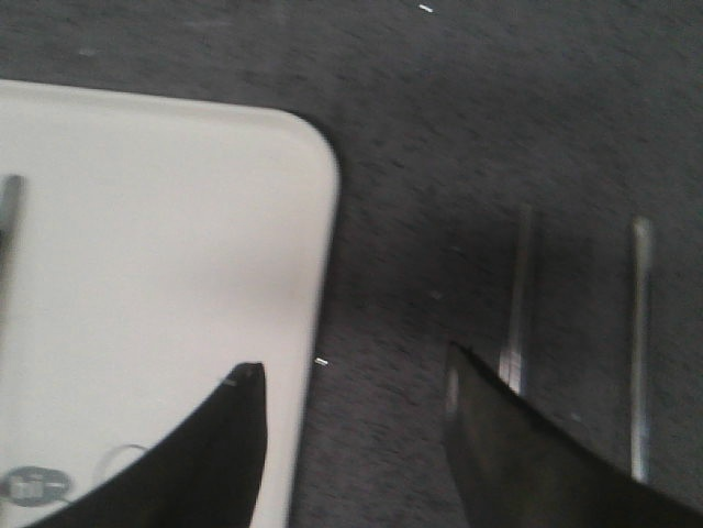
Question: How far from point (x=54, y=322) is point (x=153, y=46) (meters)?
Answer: ~0.134 meters

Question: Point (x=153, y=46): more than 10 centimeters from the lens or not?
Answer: yep

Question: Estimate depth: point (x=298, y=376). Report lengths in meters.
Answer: ~0.246 meters

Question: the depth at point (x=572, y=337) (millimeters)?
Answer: ~262 millimeters

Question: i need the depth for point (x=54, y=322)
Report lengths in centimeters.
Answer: ~24.5 centimeters

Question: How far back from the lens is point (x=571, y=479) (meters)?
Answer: ~0.070 meters

